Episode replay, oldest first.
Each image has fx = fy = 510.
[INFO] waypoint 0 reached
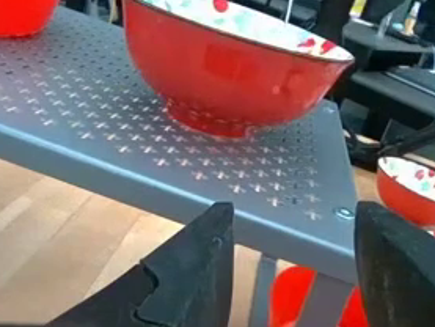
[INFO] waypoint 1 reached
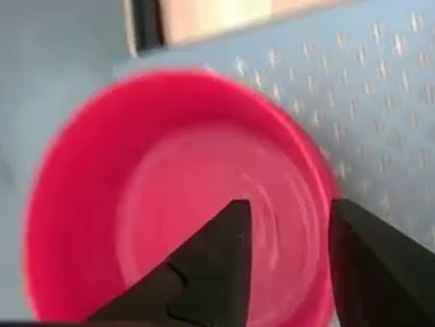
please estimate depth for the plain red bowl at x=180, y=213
~24.3cm.
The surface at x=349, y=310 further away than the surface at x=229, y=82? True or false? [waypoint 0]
True.
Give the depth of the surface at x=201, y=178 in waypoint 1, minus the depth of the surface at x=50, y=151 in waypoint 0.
4.6cm.
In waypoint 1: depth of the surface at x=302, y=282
~21.4cm.
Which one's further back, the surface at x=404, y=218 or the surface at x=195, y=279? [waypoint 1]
The surface at x=404, y=218.
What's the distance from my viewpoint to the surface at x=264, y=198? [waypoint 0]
~20.6cm.
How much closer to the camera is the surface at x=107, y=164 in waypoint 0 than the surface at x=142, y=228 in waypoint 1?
5.7cm.
